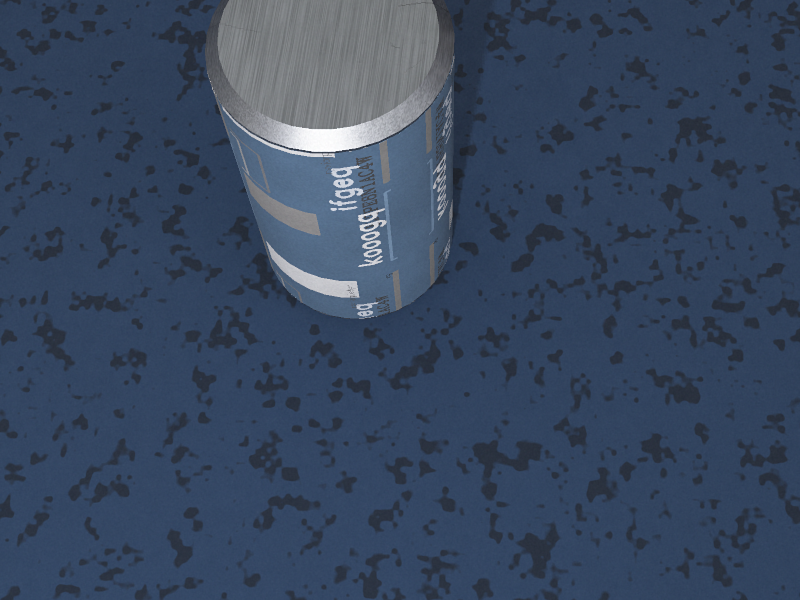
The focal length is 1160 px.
**Could you estimate how far the can @ (342, 142) is from the camera? Tell me briefly.**
It's about 29.4cm away.

**Could you estimate how far the point at (428, 377) is from the camera? Tell me briefly.**
It's about 39.5cm away.

**Could you estimate how far the point at (775, 197) is from the camera? Tell me briefly.**
It's about 41.6cm away.

**Could you estimate how far the point at (220, 30) is from the camera? Tell me briefly.**
It's about 30.5cm away.

**Could you estimate how far the point at (136, 597) is from the camera? Tell me briefly.**
It's about 36.9cm away.

